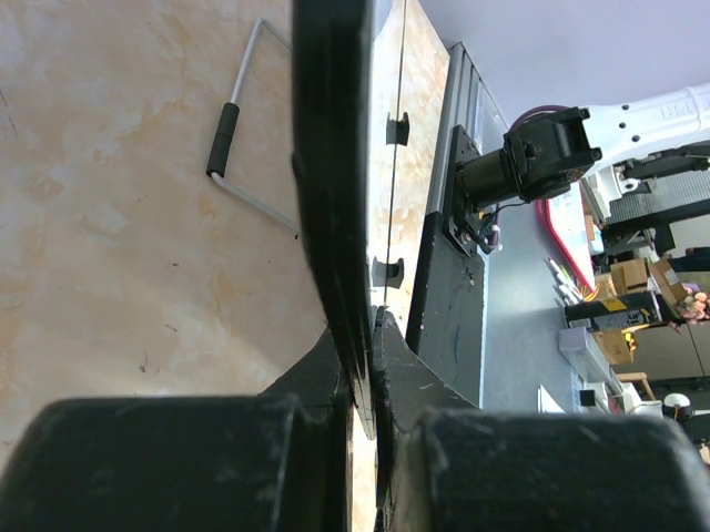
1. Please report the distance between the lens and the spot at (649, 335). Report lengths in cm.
330.8 cm
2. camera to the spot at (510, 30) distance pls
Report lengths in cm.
69.9 cm
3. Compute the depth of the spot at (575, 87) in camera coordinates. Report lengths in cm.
76.2 cm
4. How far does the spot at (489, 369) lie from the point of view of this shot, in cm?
49.5 cm
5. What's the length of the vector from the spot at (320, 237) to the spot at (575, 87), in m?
0.859 m
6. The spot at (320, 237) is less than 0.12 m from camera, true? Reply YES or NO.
YES
